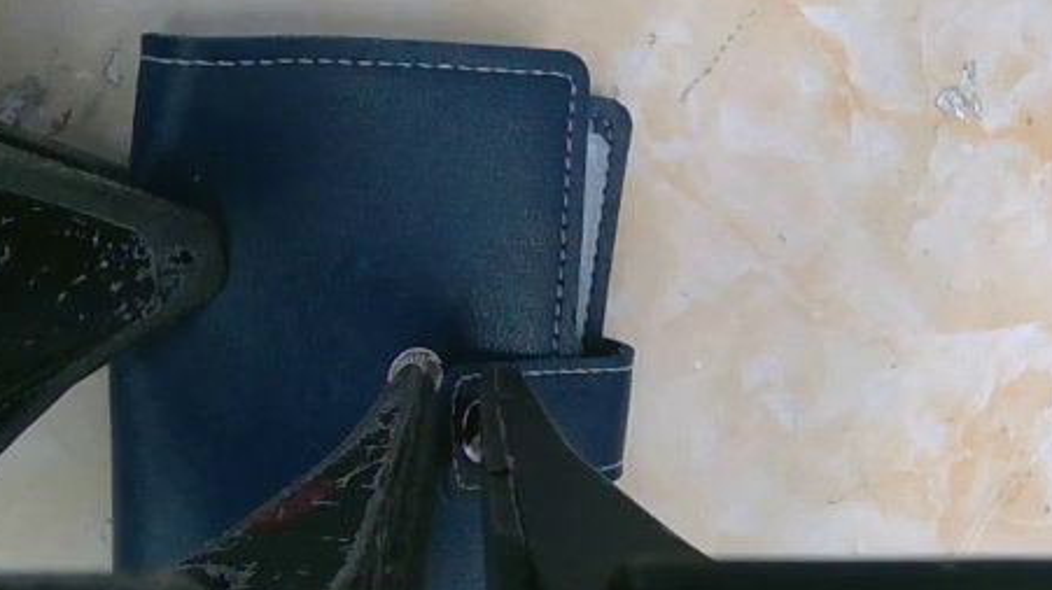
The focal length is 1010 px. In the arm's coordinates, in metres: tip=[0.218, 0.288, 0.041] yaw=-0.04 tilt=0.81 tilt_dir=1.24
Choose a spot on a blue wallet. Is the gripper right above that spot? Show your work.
Blue wallet: pixel (402, 169)
Spot straight below the gripper: (443, 368)
Offset right in the picture: about -0.006 m
Offset up in the picture: about 0.031 m
Picture right, in the arm's axes = (cos(yaw), sin(yaw)) = (cos(-0.04), sin(-0.04)) = (0.999, -0.040)
Picture up, in the arm's axes = (-sin(yaw), cos(yaw)) = (0.040, 0.999)
Move = offset right * picture right + offset up * picture up = -0.006 * (0.999, -0.040) + 0.031 * (0.040, 0.999) = (-0.005, 0.031) m
Target = tip + move = (0.218, 0.288) + (-0.005, 0.031) = (0.213, 0.319) m
Distance to move = sqrt((-0.005)^2 + 0.031^2) = 0.031 m
Lined up (within 0.02 m)? 0.031 >= 0.02, so no
